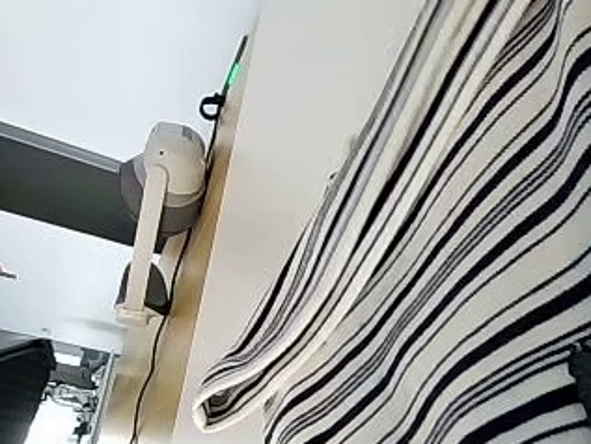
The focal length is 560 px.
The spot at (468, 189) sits 0.171m from the camera.
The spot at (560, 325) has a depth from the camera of 0.123m.
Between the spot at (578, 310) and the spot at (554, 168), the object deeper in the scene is the spot at (554, 168).
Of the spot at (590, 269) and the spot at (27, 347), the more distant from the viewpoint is the spot at (590, 269).
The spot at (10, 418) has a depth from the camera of 0.082m.
